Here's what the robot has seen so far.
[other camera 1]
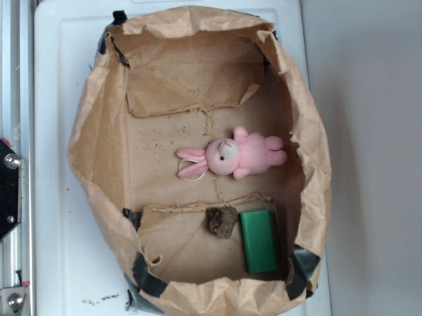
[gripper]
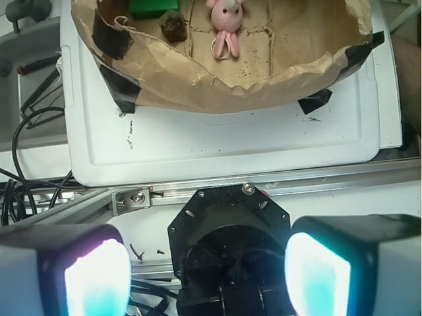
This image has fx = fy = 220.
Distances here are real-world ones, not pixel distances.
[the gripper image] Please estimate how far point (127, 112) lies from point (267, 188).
I'd say 0.23 m.
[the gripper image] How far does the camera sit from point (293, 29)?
Looks like 0.27 m.
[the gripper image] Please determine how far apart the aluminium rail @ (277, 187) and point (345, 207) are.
Best guess: 0.11 m.
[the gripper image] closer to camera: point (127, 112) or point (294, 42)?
Point (294, 42) is closer.
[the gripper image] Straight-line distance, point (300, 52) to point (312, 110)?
Around 0.08 m.
